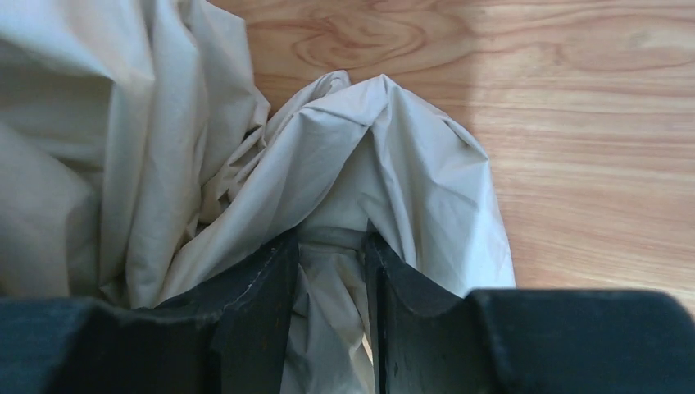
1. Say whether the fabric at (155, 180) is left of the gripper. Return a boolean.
True
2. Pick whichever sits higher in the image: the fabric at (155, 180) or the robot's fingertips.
The fabric at (155, 180)
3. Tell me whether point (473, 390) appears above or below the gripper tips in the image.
Below
